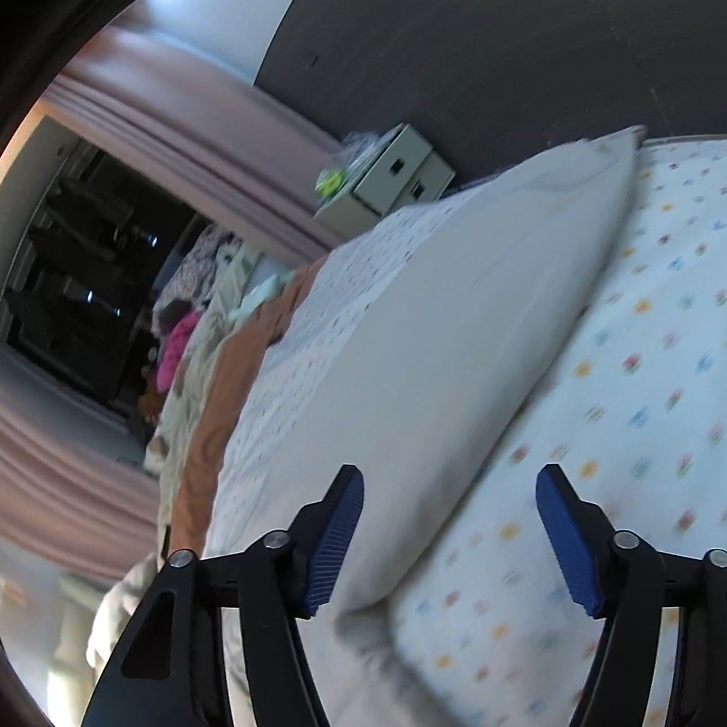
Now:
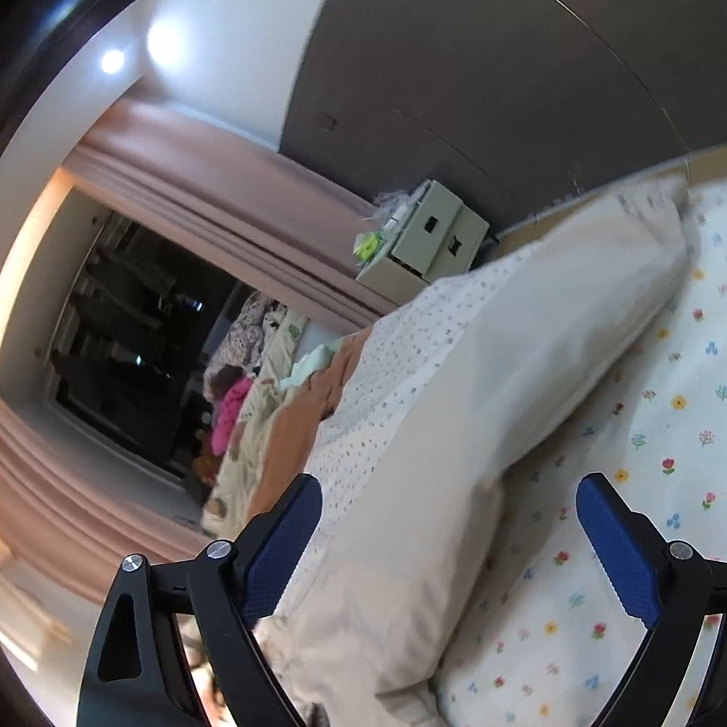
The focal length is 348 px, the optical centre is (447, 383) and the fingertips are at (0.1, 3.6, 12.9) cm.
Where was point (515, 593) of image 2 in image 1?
[467, 496]
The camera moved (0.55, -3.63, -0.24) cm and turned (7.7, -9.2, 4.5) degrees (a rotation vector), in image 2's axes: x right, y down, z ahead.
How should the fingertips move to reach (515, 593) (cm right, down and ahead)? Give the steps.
In image 1: (467, 496)
Lens distortion: too large to triangulate
Estimated depth: about 16.2 cm
Right of the camera: about 3.7 cm
Down from the camera: about 11.4 cm
From the fingertips = (right, down, depth) - fingertips = (3.7, 11.4, 16.2) - (0.1, 3.6, 12.9) = (3.6, 7.8, 3.3) cm
Would closing now pinch that exact spot? no
